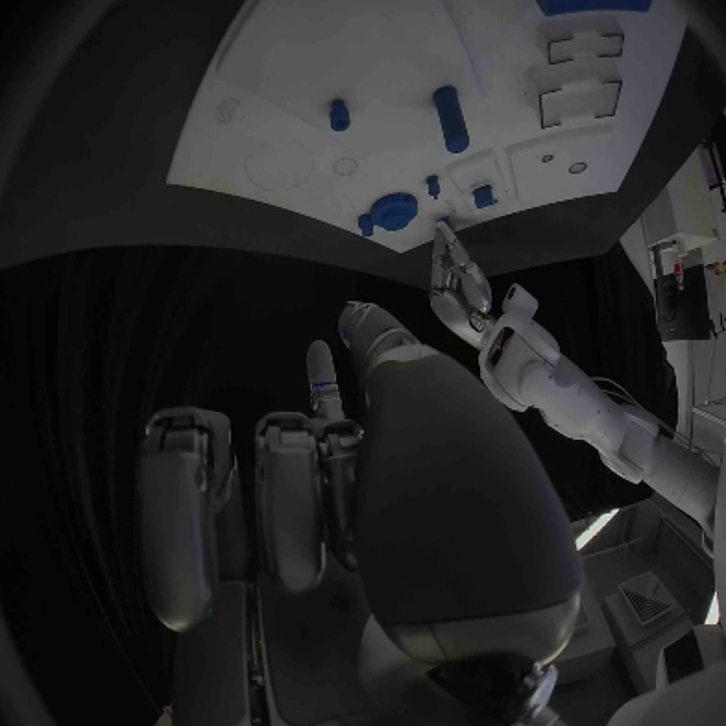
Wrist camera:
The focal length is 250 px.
farther item, the point at (496, 193) vs the point at (248, 185): The point at (496, 193)
farther item, the point at (185, 211) vs the point at (272, 239): The point at (272, 239)
farther item, the point at (296, 229) vs the point at (473, 181): The point at (296, 229)
the point at (187, 239) z distance from camera: 26 cm
